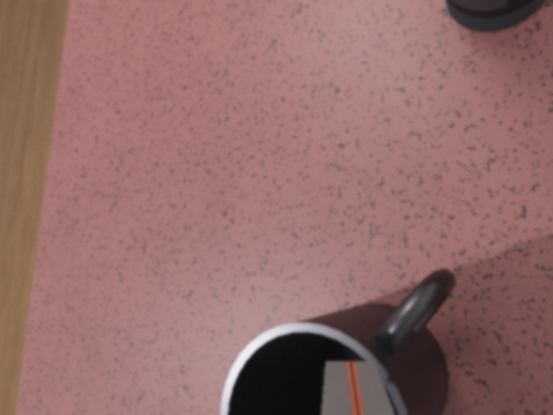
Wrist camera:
Prompt: For this image, determine the depth of the mug seen at (295, 368).
Response: ~21.4 cm.

Prompt: For this image, determine the depth of the point at (309, 40).
Response: ~28.2 cm.

Prompt: For this image, determine the depth of the point at (500, 104).
Response: ~21.1 cm.

Prompt: For this image, determine the depth of the point at (384, 378).
Response: ~13.3 cm.

